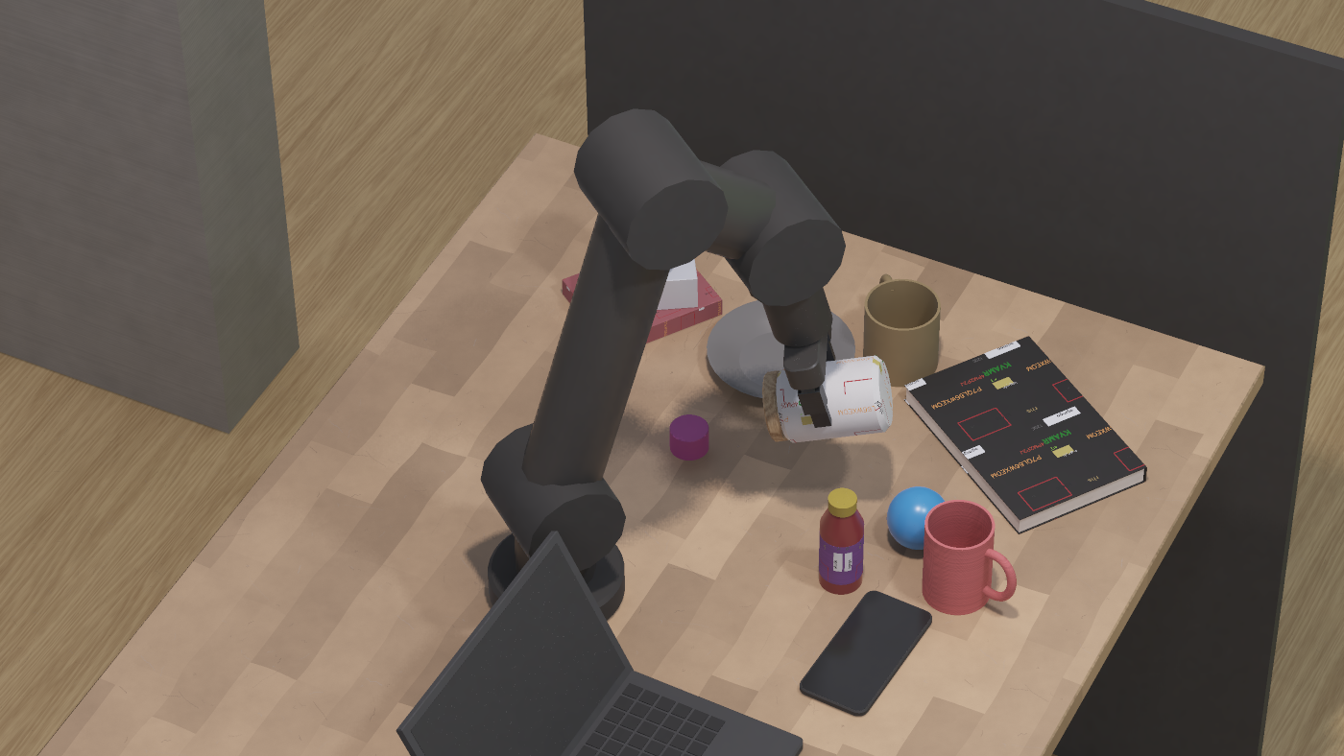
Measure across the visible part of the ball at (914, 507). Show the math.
True span ≈ 6.2 cm
Edge pixels: (899, 542), (923, 487)
Apparent span = √((923 − 899)² + (542 − 487)²) = 60 px
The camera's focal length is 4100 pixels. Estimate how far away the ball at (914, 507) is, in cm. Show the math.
Depth = focal length × true span ÷ apparent span = 4100 × 6.2 ÷ 60 = 423.7 cm
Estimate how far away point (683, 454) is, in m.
4.429
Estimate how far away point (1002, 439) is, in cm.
442.1
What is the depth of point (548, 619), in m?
4.101
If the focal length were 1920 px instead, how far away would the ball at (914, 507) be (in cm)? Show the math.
Depth = focal length × true span ÷ apparent span = 1920 × 6.2 ÷ 60 = 198.4 cm
